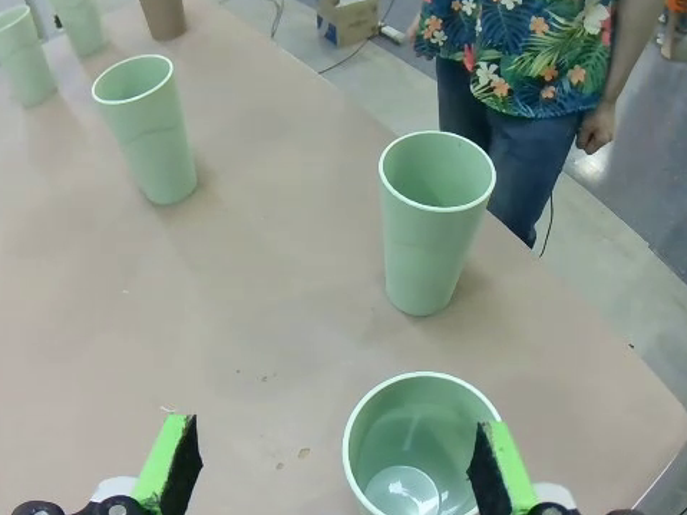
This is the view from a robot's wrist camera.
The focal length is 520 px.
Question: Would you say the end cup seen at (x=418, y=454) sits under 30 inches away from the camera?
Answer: yes

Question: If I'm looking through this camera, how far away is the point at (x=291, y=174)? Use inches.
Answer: 24.3 inches

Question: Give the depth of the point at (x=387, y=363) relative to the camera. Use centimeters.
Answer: 46.7 centimeters

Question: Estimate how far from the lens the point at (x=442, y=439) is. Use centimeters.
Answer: 34.0 centimeters

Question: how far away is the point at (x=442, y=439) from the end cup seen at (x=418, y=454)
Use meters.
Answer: 0.044 meters

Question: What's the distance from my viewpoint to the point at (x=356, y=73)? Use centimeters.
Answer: 229.8 centimeters

